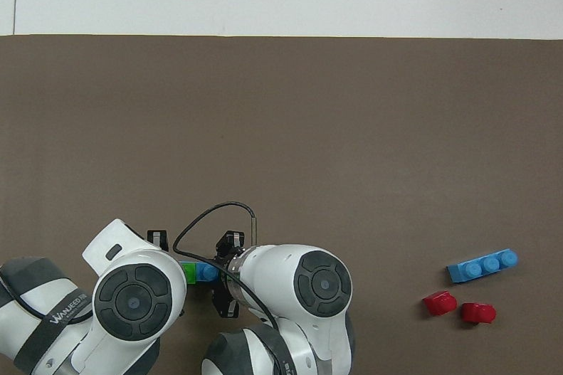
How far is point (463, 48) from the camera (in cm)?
89.5
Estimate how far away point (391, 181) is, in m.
0.874
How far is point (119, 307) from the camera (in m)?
0.431
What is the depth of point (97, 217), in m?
0.867
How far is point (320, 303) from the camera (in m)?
0.507
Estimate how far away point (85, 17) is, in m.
0.907
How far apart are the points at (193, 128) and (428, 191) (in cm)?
43.7
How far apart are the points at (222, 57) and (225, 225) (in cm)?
31.0
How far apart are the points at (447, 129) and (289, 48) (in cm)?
32.2
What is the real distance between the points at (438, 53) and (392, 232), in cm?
34.4
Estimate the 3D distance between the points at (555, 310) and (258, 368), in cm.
63.7
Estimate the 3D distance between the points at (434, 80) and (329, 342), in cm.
60.3
